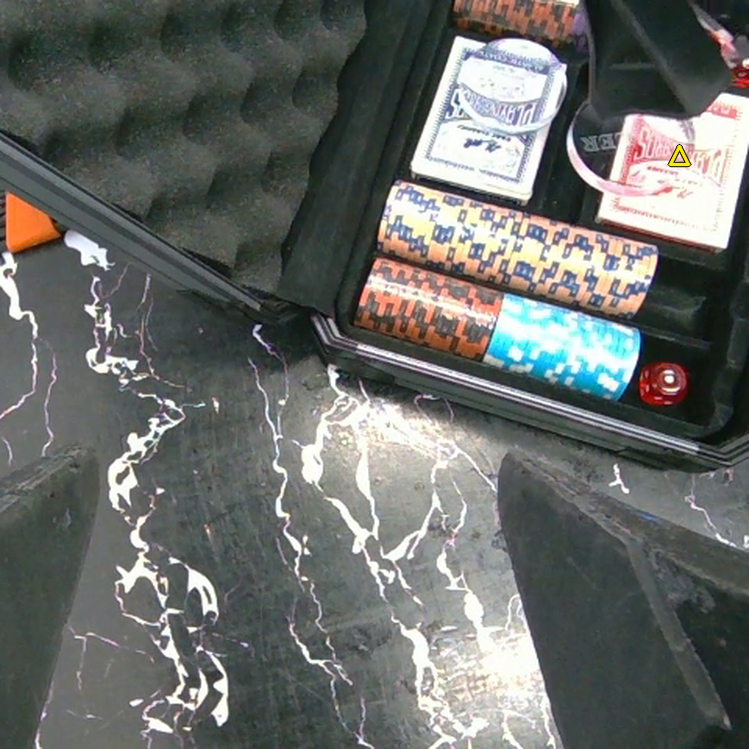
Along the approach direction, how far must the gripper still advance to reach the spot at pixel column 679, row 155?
0.235 meters

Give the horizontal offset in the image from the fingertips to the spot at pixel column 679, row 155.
Right by 0.200 meters

